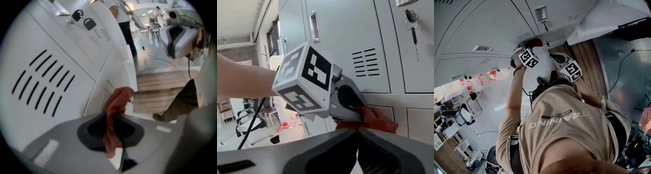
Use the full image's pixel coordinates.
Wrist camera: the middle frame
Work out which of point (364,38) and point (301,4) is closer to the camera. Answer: Point (364,38)
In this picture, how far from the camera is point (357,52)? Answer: Roughly 25.5 centimeters
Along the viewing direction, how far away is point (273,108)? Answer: Roughly 277.4 centimeters
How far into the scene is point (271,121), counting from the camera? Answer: Roughly 258.2 centimeters
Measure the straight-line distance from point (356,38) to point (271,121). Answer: Roughly 279.6 centimeters
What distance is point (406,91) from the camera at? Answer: Roughly 18.6 centimeters
